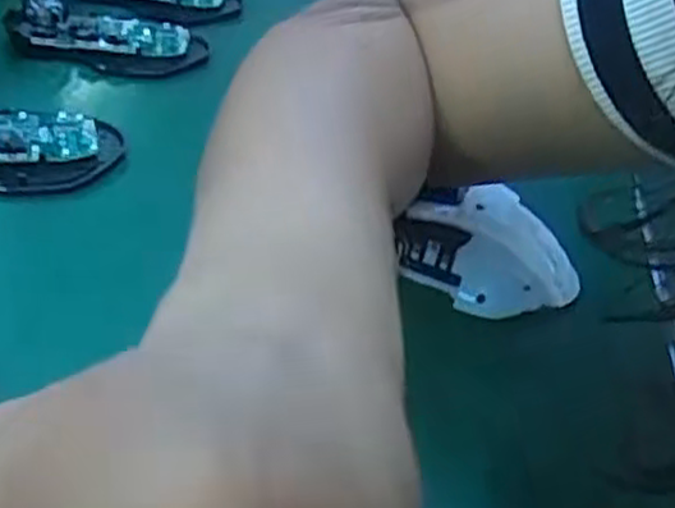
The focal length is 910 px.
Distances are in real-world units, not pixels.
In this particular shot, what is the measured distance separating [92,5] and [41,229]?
22.7cm

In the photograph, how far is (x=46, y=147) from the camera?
1.385 ft

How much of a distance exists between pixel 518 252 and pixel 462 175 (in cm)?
5.7

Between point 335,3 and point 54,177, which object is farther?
point 54,177

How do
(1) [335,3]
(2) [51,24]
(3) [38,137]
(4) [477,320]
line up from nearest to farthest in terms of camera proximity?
(1) [335,3]
(4) [477,320]
(3) [38,137]
(2) [51,24]

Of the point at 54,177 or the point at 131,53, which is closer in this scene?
the point at 54,177

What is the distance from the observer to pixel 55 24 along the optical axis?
20.72 inches

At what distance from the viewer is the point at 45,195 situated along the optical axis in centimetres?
41.1

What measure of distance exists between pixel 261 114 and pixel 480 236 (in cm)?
10.7

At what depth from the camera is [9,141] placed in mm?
415

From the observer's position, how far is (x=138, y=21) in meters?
0.561

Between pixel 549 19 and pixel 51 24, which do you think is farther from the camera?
pixel 51 24

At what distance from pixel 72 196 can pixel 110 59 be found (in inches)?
5.24

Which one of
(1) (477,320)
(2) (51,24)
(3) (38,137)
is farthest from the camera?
(2) (51,24)

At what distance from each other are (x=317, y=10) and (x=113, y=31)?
0.254m

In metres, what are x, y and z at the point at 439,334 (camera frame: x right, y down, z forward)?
(0.042, 0.033, 0.380)

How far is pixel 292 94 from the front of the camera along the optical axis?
32.7cm

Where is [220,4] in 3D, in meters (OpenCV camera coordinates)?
(-0.079, -0.167, 0.612)

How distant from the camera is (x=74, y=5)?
582 millimetres

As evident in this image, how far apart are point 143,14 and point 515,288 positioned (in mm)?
322

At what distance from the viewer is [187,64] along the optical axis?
52.8 cm

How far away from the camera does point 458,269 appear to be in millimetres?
383

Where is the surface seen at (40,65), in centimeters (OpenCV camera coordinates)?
(-17.0, -10.8, 51.5)
